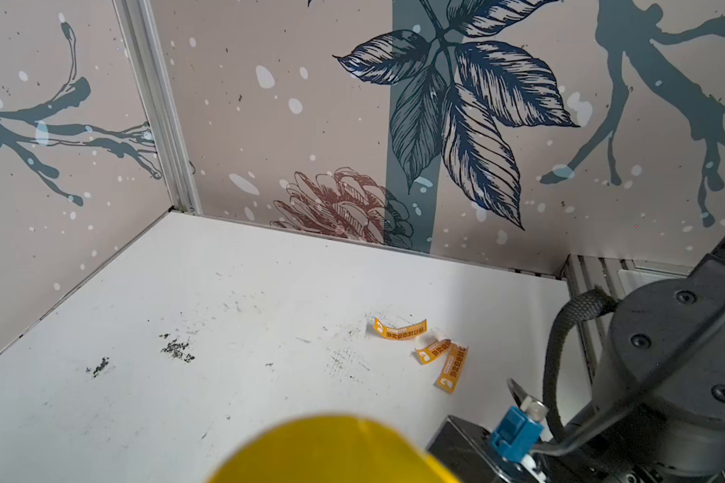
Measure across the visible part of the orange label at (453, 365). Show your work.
Physical size: about 5.9 cm
Edge pixels: (444, 390), (461, 346)
Size in pixels = sqrt((461 - 444)^2 + (390 - 346)^2) = 47 px
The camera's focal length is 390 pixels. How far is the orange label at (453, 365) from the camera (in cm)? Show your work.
Distance from the camera = focal length * physical size / size in pixels = 390 * 5.9 / 47 = 49.0 cm
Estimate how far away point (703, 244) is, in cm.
56.6
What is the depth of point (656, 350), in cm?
15.3
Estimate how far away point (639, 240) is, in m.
0.59
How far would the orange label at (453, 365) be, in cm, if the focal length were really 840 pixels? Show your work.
Distance from the camera = focal length * physical size / size in pixels = 840 * 5.9 / 47 = 105.4 cm
